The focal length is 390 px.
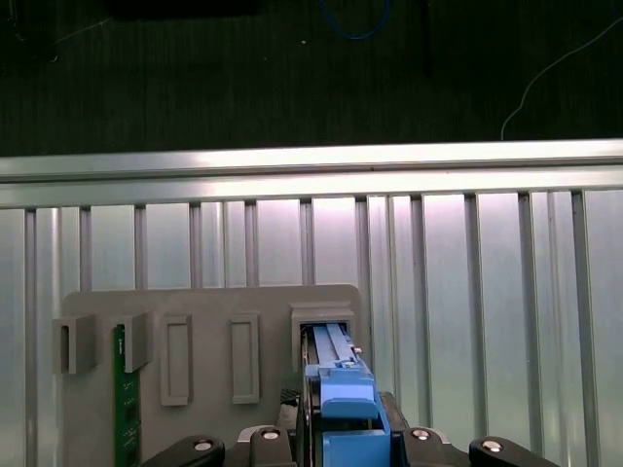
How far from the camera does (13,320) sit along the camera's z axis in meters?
0.270

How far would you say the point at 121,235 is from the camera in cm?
27.3

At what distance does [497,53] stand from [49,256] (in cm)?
125.0

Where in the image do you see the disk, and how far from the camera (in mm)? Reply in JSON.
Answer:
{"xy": [343, 390], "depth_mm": 123}

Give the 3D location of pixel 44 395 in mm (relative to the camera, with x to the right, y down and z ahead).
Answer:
(-189, 111, 268)

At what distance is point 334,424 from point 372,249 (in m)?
0.169

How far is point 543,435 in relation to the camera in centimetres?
27.1

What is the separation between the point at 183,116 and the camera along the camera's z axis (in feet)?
3.601

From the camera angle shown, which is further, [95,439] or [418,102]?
[418,102]

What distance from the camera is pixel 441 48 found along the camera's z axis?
1115mm

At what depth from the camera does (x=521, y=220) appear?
0.918ft

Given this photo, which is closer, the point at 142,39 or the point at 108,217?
the point at 108,217

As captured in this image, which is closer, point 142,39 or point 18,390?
point 18,390

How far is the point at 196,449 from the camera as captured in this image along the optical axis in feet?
0.318

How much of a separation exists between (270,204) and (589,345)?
9.94 inches

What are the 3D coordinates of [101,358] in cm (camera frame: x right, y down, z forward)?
(-14.4, 8.2, 26.1)

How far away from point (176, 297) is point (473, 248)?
213 mm

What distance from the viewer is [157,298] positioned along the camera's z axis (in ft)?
0.867
